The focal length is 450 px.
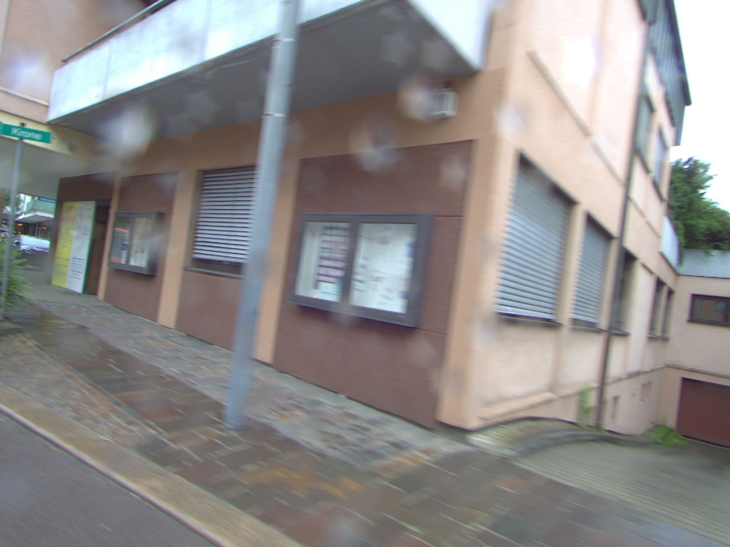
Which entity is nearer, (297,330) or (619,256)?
(297,330)

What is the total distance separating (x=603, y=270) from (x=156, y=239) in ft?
28.5

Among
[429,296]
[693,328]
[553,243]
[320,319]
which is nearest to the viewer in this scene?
[429,296]

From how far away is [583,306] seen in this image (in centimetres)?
780

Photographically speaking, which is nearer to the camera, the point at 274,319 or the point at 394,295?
the point at 394,295

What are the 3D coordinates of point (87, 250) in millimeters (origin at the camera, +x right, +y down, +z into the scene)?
(-7073, -571, 11492)

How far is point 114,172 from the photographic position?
10690mm

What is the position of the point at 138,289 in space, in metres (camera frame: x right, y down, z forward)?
(-4.70, 0.31, 9.32)

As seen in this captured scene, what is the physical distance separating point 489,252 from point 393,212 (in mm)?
1319

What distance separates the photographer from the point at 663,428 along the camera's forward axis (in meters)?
16.6

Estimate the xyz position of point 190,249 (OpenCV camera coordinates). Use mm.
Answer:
(-3214, -422, 8315)

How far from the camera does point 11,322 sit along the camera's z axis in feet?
22.0

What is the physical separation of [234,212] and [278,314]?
2259 mm

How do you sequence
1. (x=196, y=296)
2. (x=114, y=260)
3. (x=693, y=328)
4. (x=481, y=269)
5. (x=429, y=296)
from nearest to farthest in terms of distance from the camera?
(x=481, y=269), (x=429, y=296), (x=196, y=296), (x=114, y=260), (x=693, y=328)

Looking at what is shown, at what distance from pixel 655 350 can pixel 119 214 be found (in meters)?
16.4

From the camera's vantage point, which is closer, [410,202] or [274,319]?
[410,202]

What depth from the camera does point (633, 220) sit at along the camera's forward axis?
9.75m

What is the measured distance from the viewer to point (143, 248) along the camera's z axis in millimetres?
9516

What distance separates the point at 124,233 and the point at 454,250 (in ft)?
27.7

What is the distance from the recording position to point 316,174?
247 inches

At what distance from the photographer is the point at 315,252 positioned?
6187 mm

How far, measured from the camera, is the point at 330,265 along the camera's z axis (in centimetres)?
596

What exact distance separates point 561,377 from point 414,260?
346cm
